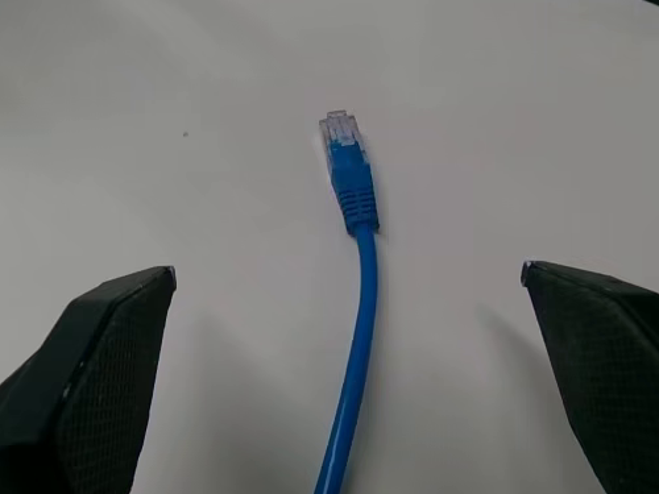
From the lens, the point at <128, 418> is about 75 mm away.
The depth at the point at <294, 98> is 177 mm.
The depth at the point at <602, 455> is 79 mm.
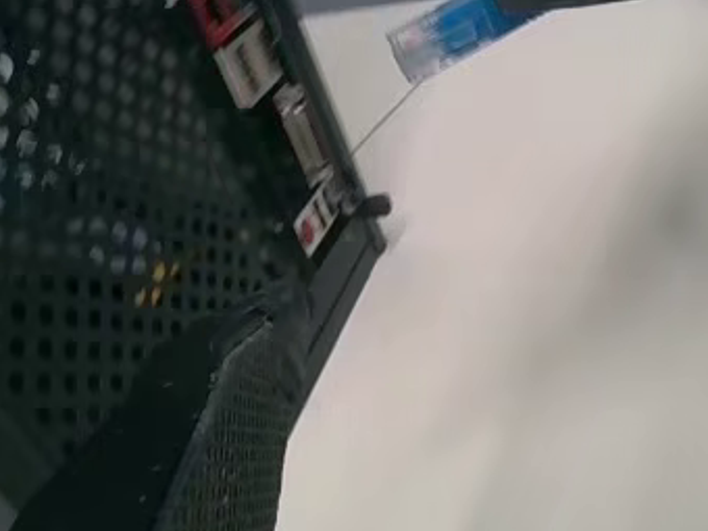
From the lens, the point at <78, 471> is about 70 mm away.
The depth at the point at <509, 309> is 282 mm.
The depth at the point at <26, 211> is 189 mm.
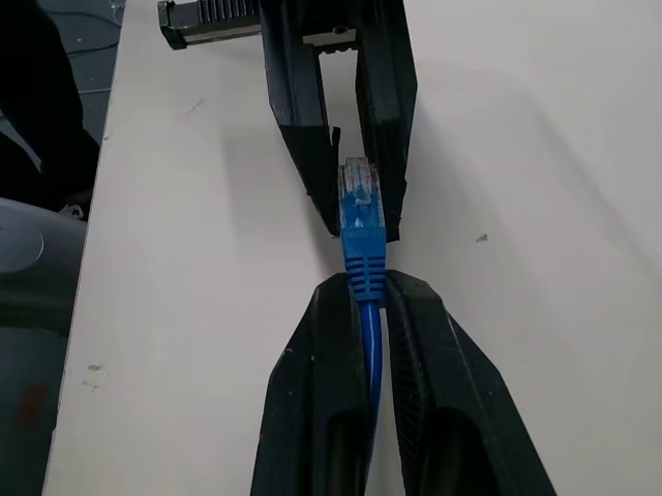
From the lens, the point at <445, 327> is about 73 mm away.
The depth at the point at <72, 412> is 138 mm.
The depth at the point at <286, 372> is 67 mm.
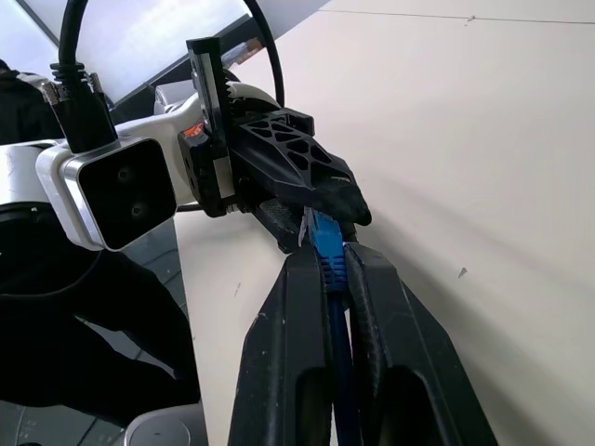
From the lens, the point at <197, 345> is about 253 mm away.
The depth at the point at <204, 171> is 174 mm.
The depth at the point at <279, 131> is 158 mm.
